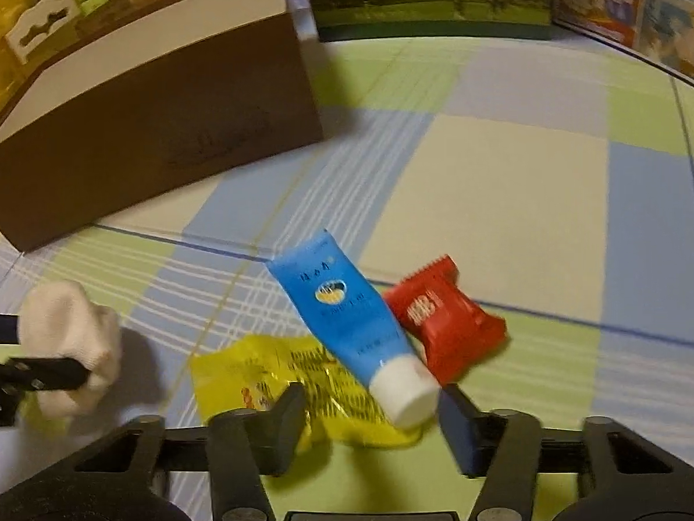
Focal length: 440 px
### I'm wondering whether the blue hand cream tube is less wide than 5 cm. (Y/N)
Y.

### Please give distance of the red candy @ (454, 329) from the blue hand cream tube @ (341, 308).
6.3 cm.

